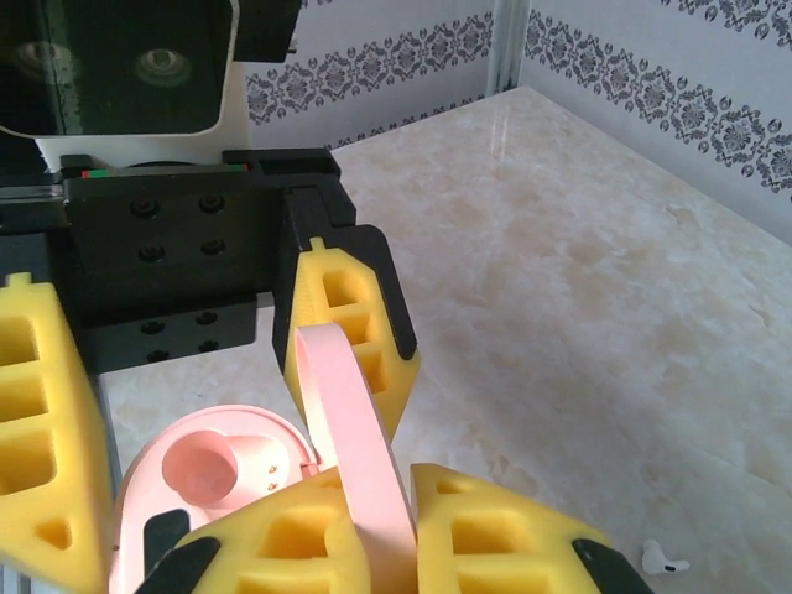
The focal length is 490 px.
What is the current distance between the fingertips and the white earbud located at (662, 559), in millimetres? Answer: Looks like 330 millimetres.
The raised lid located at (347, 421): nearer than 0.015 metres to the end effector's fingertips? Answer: No
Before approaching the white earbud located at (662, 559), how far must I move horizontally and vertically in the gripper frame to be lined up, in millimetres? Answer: Go 182 millimetres to the right and 230 millimetres down.
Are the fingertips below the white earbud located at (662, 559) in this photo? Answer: No.
